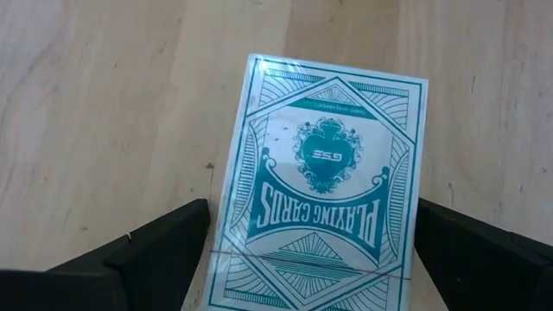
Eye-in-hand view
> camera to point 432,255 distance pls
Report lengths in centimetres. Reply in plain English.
Point 432,255 appears at a camera distance of 9.0 centimetres.
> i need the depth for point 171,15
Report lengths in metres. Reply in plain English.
Measured from the camera, point 171,15 is 0.123 metres away.
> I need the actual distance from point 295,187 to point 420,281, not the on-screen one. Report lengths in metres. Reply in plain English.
The distance of point 295,187 from point 420,281 is about 0.062 metres.
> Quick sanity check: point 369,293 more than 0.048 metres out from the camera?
yes
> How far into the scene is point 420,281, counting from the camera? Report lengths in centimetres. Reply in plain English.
The distance from the camera to point 420,281 is 10.5 centimetres.
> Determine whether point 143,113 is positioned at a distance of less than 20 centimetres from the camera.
yes
